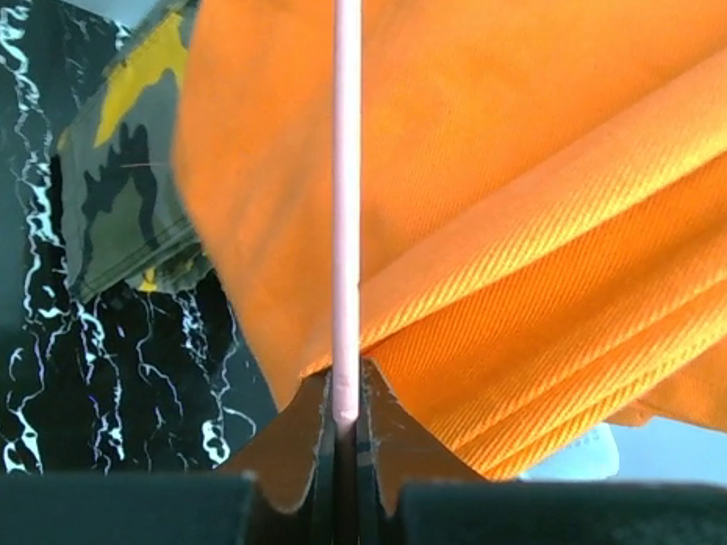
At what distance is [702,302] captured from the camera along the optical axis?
13.5 centimetres

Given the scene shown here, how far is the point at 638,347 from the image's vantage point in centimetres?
13.5

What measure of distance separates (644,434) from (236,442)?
2.953 feet

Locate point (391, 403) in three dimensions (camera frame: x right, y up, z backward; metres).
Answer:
(0.005, -0.024, -0.109)

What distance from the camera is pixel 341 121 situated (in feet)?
0.341

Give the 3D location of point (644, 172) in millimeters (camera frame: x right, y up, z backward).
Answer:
(58, 21, -127)

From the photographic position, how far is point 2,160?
551mm

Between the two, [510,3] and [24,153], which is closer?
[510,3]

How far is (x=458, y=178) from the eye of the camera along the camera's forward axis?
0.522 feet

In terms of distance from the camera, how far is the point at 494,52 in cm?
16.4

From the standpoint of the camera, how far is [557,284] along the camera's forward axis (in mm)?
141

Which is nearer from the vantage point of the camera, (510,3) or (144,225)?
(510,3)

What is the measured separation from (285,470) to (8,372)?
1.552 feet

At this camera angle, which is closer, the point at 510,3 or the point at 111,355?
the point at 510,3

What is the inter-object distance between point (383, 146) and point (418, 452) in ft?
0.322

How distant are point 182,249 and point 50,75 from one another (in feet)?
0.945

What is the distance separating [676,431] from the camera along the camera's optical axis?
2.723 ft

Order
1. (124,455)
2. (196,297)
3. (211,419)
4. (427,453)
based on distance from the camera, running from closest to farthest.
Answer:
(427,453)
(124,455)
(211,419)
(196,297)

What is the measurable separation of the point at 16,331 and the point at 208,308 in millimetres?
187

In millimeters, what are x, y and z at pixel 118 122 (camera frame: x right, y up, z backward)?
(-207, 126, -513)

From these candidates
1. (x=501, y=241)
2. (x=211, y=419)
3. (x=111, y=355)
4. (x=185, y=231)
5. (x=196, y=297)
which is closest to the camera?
(x=501, y=241)

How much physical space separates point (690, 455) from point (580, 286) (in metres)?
0.814

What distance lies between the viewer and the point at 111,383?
52.0cm
